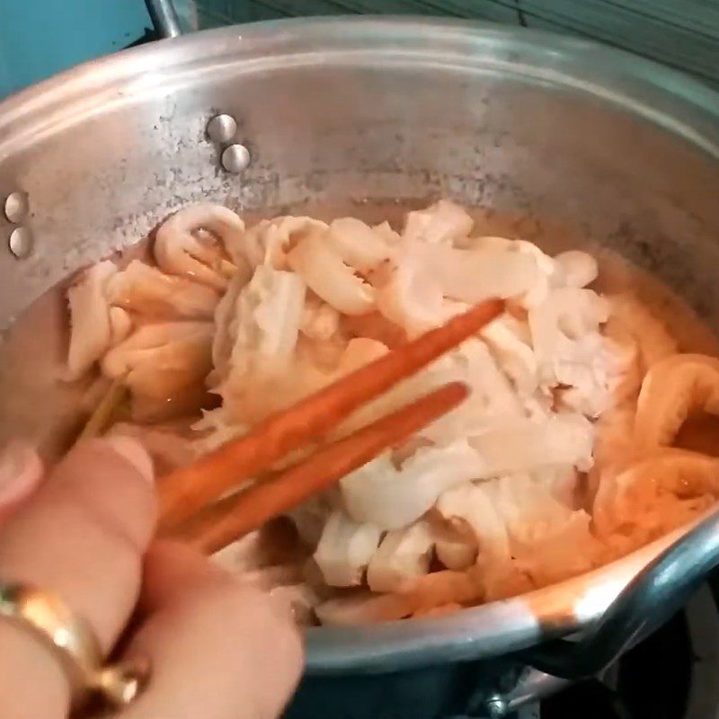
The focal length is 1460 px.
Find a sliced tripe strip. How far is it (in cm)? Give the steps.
Position in the image: (89, 319)
Edges: (80, 377), (97, 262)
Apparent span = sqrt((97 - 80)^2 + (377 - 262)^2) = 116 px
Real span ≈ 4.5 cm
Distance = focal length * real span / apparent span = 1460 * 4.5 / 116 = 56.6 cm
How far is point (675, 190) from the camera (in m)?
0.55
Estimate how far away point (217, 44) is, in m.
0.57
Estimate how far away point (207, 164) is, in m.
0.60
